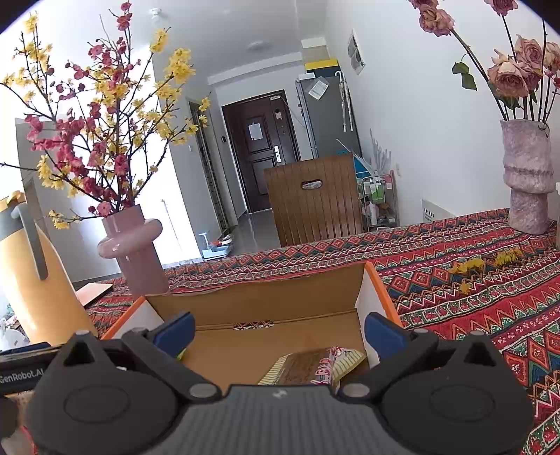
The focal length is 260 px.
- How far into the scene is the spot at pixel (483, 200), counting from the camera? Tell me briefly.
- About 72.7 cm.
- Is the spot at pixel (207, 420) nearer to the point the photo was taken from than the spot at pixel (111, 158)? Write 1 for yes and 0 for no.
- 1
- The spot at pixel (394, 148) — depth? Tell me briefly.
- It's about 159.7 cm away.
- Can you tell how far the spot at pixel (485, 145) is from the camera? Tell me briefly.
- Its depth is about 62.1 cm.
